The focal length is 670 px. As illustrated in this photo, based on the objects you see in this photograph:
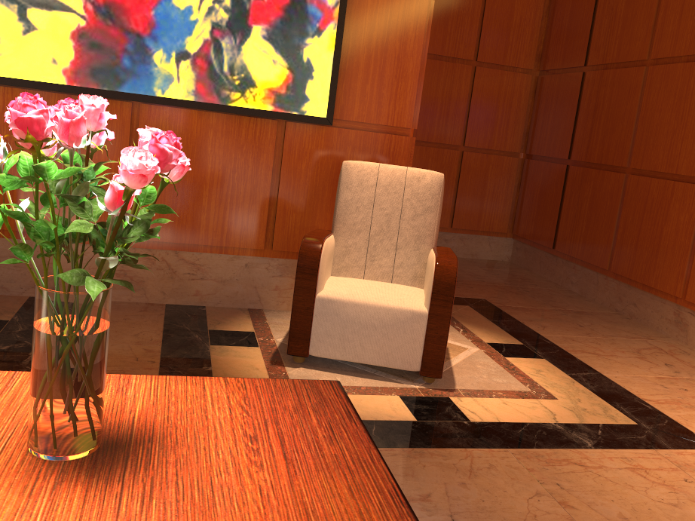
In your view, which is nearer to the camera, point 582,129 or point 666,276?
point 666,276

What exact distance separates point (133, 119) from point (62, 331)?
278cm

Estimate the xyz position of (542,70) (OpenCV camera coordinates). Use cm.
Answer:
(186, -182, 633)

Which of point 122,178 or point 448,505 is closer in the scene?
point 122,178

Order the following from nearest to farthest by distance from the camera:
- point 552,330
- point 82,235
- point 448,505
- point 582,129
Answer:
point 82,235, point 448,505, point 552,330, point 582,129

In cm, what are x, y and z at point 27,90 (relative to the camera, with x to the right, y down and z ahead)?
(-166, -89, 342)

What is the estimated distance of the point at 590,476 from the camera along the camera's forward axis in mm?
2459

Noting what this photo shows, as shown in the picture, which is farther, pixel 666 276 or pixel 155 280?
pixel 666 276

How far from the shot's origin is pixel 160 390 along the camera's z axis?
1.42m

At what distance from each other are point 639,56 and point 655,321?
1.97 meters

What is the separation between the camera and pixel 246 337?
3478 mm

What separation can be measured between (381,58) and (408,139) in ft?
1.62

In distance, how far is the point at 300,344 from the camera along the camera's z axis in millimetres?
3154

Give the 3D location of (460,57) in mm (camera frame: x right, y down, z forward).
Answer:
(1059, -1893, 6165)

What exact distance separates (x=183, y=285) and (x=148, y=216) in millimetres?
2831

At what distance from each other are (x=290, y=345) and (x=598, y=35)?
400 cm

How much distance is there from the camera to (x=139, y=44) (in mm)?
3438

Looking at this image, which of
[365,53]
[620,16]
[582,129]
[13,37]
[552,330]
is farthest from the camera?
[582,129]

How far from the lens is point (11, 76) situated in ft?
10.9

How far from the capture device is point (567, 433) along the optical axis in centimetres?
281

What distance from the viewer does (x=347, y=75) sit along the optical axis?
3.79m

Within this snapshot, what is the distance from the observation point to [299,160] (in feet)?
12.6

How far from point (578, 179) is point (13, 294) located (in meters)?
4.36
